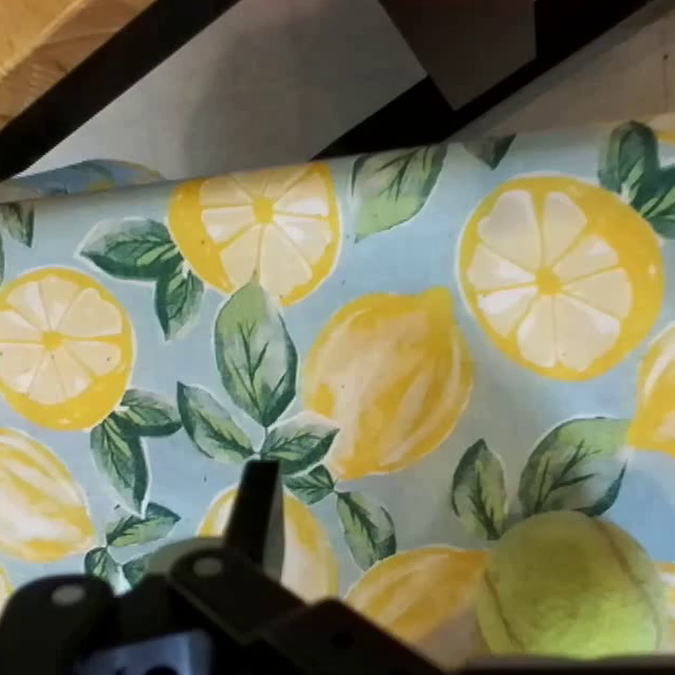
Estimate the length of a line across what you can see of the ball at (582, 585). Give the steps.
Real span ≈ 5.9 cm
Edge pixels: (484, 579), (662, 590)
Apparent span = √((662 - 484)² + (590 - 579)²) = 178 px
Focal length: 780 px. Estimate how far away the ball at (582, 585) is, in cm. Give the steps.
Distance = focal length × real span / apparent span = 780 × 5.9 / 178 = 25.9 cm
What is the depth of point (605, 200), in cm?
28.8
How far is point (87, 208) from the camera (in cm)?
35.1
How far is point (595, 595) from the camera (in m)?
0.253
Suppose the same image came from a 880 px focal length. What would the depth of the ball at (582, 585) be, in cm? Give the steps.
Distance = focal length × real span / apparent span = 880 × 5.9 / 178 = 29.2 cm
